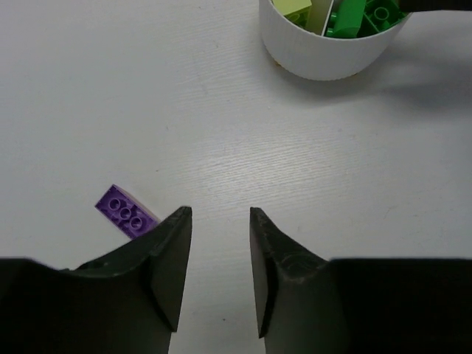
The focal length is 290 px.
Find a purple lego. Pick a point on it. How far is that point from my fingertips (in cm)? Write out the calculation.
Where the fingertips would meet: pixel (220, 212), depth ≈ 14.9 cm
Purple lego: pixel (120, 209), depth ≈ 30.8 cm
Forward = object depth - fingertip depth = 30.8 - 14.9 = 15.9 cm
Right of the fingertips ≈ -11.2 cm
Down from the fingertips ≈ 1.5 cm
Total distance = √(forward² + right² + down²) = √(15.9² + (-11.2)² + 1.5²) = 19.5 cm
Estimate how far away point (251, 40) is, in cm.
35.4
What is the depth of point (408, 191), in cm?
31.0
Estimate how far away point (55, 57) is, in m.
0.37
